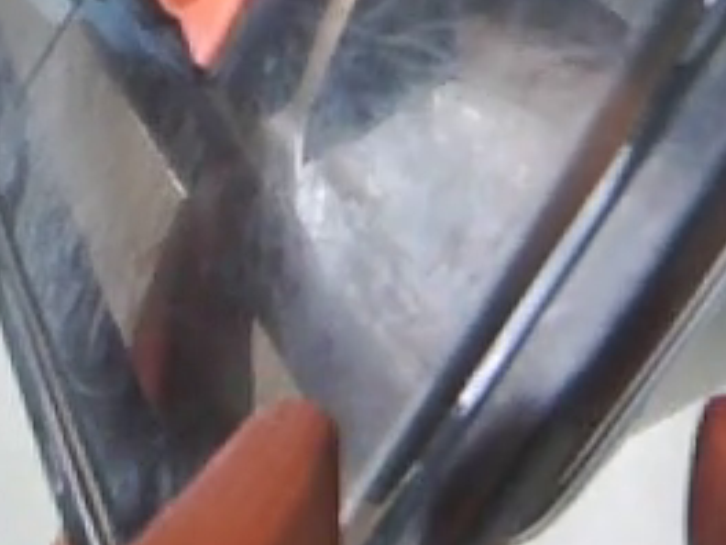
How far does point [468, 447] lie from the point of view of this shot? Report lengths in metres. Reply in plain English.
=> Relative to the camera, point [468, 447] sits at a depth of 0.132 m.
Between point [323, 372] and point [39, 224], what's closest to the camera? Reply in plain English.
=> Of point [323, 372] and point [39, 224], the shallower in depth is point [323, 372].
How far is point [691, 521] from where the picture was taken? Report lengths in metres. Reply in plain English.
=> Point [691, 521] has a depth from the camera of 0.120 m.
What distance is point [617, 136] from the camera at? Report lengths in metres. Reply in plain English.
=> The estimated depth of point [617, 136] from the camera is 0.120 m.
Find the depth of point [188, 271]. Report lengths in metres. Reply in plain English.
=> The estimated depth of point [188, 271] from the camera is 0.177 m.
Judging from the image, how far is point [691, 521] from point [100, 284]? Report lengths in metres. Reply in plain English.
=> The actual distance between point [691, 521] and point [100, 284] is close to 0.101 m.
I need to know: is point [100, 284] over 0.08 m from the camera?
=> Yes.
